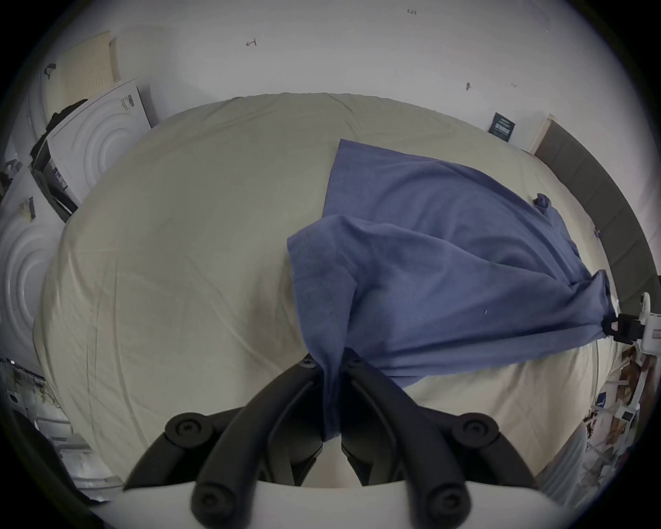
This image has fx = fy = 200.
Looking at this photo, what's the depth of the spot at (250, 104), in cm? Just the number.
46.6
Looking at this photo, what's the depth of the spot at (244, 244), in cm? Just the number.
19.0
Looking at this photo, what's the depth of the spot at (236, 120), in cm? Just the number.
37.8
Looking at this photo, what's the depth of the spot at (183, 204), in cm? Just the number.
21.8
